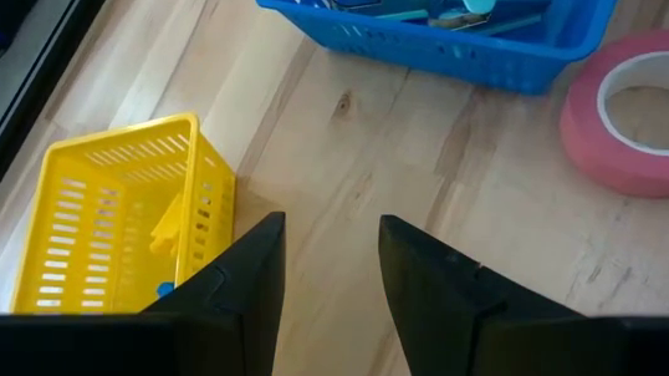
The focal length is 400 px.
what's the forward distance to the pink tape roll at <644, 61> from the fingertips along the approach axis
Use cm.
6.8 centimetres
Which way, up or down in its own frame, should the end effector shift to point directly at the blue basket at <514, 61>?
up
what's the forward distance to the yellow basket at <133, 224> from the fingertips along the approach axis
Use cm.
14.4 centimetres
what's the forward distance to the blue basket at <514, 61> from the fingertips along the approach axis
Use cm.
6.6 centimetres
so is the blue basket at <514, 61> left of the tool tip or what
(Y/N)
N
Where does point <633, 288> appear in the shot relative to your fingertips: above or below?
below
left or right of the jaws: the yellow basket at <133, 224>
left
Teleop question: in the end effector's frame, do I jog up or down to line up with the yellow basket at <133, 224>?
down
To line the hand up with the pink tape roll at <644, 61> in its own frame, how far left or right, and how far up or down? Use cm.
13.0 centimetres to the right, 3.8 centimetres up
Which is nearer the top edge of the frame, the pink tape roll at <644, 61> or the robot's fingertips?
the pink tape roll at <644, 61>
